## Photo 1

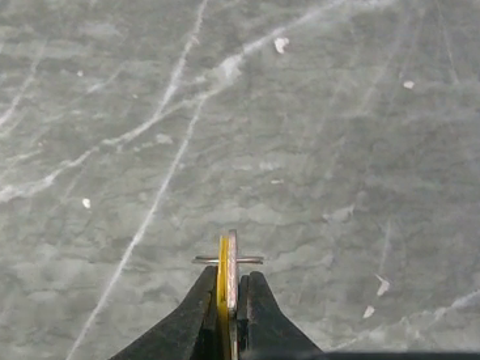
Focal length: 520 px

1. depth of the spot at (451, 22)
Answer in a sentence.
Along the camera's viewing axis, the spot at (451, 22) is 30.2 cm out.
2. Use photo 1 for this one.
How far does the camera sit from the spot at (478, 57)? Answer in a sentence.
The spot at (478, 57) sits 29.7 cm from the camera.
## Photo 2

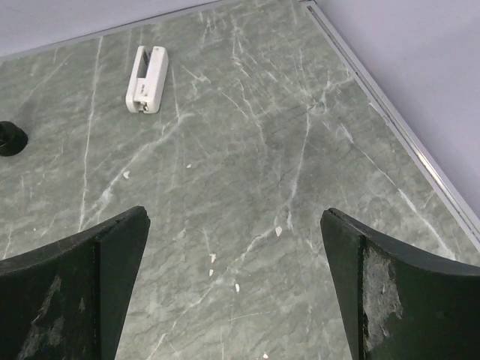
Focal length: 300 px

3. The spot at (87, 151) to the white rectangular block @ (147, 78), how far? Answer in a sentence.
From the spot at (87, 151) to the white rectangular block @ (147, 78) it is 12.1 cm.
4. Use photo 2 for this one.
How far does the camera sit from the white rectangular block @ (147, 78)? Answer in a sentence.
The distance between the lens and the white rectangular block @ (147, 78) is 38.4 cm.
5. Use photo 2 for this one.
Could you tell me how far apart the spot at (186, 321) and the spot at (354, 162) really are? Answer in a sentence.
Going straight from the spot at (186, 321) to the spot at (354, 162) covers 26.3 cm.
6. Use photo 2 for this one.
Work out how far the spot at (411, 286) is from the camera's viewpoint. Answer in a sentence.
The spot at (411, 286) appears at a camera distance of 7.5 cm.
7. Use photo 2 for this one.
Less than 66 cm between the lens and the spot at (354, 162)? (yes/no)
yes
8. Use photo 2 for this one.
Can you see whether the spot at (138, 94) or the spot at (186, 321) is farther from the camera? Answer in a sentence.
Of the two, the spot at (138, 94) and the spot at (186, 321), the farther is the spot at (138, 94).
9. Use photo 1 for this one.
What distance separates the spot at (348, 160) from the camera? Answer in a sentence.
Relative to the camera, the spot at (348, 160) sits at a depth of 28.3 cm.
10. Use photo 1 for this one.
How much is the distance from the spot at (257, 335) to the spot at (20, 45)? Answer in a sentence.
The estimated distance from the spot at (20, 45) to the spot at (257, 335) is 26.5 cm.
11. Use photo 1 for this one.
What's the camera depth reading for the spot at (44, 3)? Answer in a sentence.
The distance between the lens and the spot at (44, 3) is 31.0 cm.
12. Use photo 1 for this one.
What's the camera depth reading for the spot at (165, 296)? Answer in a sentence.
The spot at (165, 296) is at a depth of 26.6 cm.
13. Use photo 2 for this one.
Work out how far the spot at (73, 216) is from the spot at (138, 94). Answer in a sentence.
Measured point to point, the spot at (73, 216) and the spot at (138, 94) are 16.7 cm apart.
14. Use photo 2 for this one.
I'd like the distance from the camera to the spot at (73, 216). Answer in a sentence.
The spot at (73, 216) sits 33.5 cm from the camera.
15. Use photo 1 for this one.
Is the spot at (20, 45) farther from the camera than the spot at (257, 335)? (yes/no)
yes
